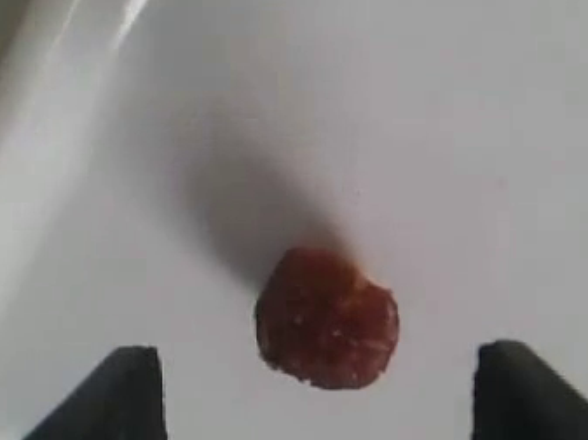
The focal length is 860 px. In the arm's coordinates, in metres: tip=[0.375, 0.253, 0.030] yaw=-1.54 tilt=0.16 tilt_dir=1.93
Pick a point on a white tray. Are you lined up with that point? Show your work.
White tray: at (498, 37)
Going straight down, the gripper lands at: (341, 320)
Offset right in the picture ~ 0.022 m
Offset up in the picture ~ 0.042 m
Picture right, in the arm's axes = (cos(yaw), sin(yaw)) = (cos(-1.54), sin(-1.54)) = (0.031, -1.000)
Picture up, in the arm's axes = (-sin(yaw), cos(yaw)) = (1.000, 0.031)
Move = offset right * picture right + offset up * picture up = 0.022 * (0.031, -1.000) + 0.042 * (1.000, 0.031) = (0.043, -0.021) m
New position = tip + move = (0.375, 0.253) + (0.043, -0.021) = (0.418, 0.232) m
Distance to move = sqrt(0.043**2 + (-0.021)**2) = 0.048 m
Lined up (within 0.02 m)? 0.048 >= 0.02, so no
